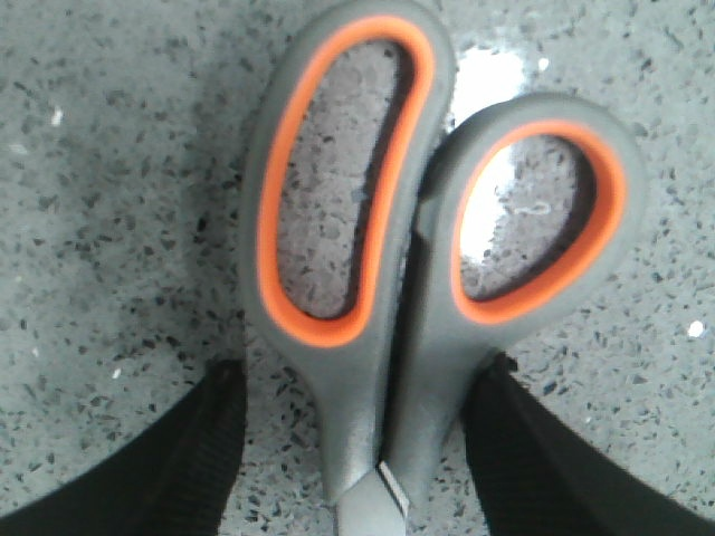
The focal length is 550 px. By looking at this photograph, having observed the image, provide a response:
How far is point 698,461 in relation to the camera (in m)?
0.132

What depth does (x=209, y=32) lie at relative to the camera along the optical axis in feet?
0.373

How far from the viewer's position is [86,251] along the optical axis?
0.398 ft

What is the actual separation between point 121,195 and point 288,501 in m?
0.081

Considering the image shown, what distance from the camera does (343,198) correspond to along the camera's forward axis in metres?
0.121

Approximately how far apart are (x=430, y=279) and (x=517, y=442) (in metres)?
0.036

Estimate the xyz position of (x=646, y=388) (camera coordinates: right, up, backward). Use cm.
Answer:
(6.6, -3.3, -12.8)

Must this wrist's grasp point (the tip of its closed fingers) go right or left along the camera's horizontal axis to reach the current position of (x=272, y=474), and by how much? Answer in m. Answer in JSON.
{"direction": "left", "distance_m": 0.020}

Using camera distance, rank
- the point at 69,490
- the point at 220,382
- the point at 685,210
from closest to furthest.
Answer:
the point at 69,490
the point at 220,382
the point at 685,210

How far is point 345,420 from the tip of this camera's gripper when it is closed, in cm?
0.5

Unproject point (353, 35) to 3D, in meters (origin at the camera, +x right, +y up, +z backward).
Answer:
(-0.001, 0.039, -0.103)

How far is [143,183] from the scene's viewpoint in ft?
0.391

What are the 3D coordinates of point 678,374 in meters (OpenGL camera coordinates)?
(0.074, -0.030, -0.128)

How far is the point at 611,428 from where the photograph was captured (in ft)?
0.427

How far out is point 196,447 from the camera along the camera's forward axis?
0.083 m

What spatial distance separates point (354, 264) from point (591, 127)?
0.056 meters

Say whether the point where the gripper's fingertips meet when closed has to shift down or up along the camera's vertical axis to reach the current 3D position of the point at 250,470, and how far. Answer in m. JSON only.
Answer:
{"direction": "down", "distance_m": 0.020}

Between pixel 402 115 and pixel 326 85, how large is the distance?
19 mm

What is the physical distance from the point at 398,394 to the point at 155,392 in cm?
5.6

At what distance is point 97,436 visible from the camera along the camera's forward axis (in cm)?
12.9

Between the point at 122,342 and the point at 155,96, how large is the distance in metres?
0.055

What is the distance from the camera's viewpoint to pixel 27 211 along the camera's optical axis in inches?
4.71

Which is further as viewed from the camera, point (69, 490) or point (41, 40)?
point (41, 40)

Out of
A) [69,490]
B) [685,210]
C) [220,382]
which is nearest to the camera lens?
[69,490]

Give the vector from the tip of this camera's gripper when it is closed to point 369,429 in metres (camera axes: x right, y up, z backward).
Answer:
(0.003, -0.006, -0.002)

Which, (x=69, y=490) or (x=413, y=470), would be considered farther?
(x=413, y=470)

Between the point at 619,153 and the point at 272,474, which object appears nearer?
the point at 619,153
